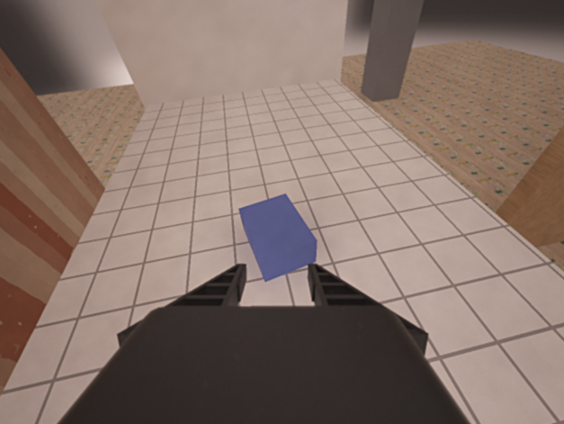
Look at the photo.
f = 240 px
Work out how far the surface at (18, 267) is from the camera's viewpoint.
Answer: roughly 493 millimeters
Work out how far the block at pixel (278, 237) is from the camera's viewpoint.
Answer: roughly 256 millimeters
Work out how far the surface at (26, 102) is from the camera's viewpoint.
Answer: roughly 584 millimeters
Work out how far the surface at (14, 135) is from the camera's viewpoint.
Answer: roughly 539 millimeters
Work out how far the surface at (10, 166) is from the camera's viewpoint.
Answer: roughly 516 millimeters
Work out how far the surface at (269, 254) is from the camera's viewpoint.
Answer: roughly 241 millimeters
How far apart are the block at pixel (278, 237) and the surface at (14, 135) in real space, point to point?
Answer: roughly 679 millimeters
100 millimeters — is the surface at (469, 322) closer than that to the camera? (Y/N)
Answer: N
